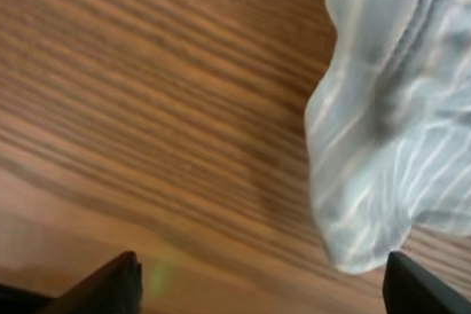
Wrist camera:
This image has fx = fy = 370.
Question: From the fingertips, how would one move along the gripper's axes to arrive at the striped cloth at (469, 109)?
A: left 0.068 metres / down 0.027 metres / forward 0.044 metres B: left 0.068 metres / up 0.027 metres / forward 0.044 metres C: right 0.068 metres / up 0.027 metres / forward 0.044 metres D: right 0.068 metres / down 0.027 metres / forward 0.044 metres
Answer: C

